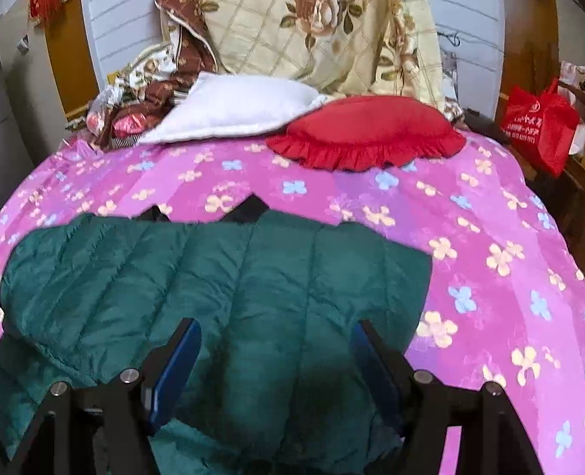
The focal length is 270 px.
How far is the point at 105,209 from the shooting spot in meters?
0.378

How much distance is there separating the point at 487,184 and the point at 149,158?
0.683m

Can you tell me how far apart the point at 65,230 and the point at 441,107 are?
0.850 meters

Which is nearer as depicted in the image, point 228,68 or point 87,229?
point 87,229

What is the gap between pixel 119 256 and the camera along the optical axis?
0.607ft

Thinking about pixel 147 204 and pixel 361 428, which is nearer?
pixel 361 428

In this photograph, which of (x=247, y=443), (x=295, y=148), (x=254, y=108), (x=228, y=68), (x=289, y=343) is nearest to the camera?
(x=247, y=443)

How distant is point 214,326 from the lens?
15.4 cm

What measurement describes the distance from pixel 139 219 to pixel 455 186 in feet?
1.596

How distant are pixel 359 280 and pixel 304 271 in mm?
38

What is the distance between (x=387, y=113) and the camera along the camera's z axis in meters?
0.450

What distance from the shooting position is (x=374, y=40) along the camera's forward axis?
613 millimetres

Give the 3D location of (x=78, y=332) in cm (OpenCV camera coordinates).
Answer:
(-15.2, 6.5, 13.2)

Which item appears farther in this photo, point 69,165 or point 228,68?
point 228,68

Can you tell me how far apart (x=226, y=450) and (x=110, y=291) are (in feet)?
0.452

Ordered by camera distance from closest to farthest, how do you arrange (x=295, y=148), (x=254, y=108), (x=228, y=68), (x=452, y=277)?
(x=452, y=277)
(x=295, y=148)
(x=254, y=108)
(x=228, y=68)

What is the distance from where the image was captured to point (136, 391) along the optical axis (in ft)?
0.201

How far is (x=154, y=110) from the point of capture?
0.697 m

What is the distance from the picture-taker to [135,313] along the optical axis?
14.9cm

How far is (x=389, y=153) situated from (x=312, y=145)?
0.435ft

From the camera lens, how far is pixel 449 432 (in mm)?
135

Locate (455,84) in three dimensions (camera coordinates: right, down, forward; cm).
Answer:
(62.1, -58.1, 72.6)

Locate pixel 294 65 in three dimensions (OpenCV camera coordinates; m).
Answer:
(0.016, -0.538, 0.697)
